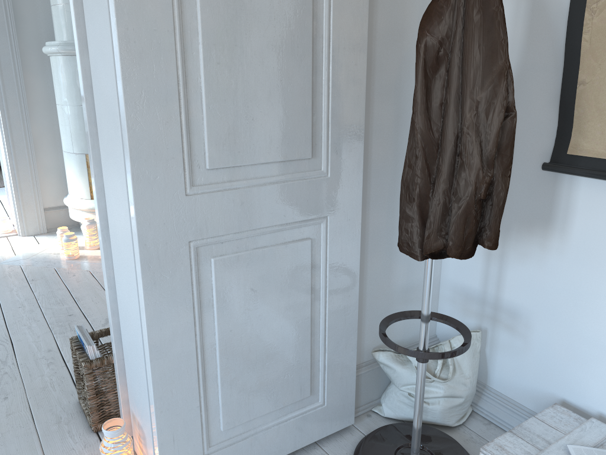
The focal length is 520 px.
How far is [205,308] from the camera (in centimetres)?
135

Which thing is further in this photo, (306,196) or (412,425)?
(412,425)

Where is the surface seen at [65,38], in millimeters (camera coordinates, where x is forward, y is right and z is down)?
(3397, -1538, -1282)

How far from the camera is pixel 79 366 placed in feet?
6.07

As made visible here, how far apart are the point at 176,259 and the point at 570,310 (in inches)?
45.6

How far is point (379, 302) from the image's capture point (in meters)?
1.83

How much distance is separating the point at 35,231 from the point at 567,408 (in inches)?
144

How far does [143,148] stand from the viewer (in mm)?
1149

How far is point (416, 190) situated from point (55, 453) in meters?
1.40

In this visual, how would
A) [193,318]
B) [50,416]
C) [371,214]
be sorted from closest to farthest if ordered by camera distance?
1. [193,318]
2. [371,214]
3. [50,416]

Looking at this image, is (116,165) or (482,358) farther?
(482,358)

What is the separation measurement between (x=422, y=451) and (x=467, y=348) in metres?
0.45

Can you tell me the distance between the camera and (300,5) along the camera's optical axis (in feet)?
4.18

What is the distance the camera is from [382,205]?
172 cm

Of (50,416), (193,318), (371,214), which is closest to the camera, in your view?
(193,318)

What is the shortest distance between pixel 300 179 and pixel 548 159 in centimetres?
75

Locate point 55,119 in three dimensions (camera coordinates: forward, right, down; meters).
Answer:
(3.85, -1.82, -0.86)

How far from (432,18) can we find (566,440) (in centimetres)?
114

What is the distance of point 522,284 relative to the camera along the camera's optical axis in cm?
169

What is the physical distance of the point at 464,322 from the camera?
1.92m

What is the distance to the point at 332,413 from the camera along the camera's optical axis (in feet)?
5.59

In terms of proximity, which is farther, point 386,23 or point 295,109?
point 386,23

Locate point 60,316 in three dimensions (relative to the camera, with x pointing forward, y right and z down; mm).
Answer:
(2610, -1205, 395)
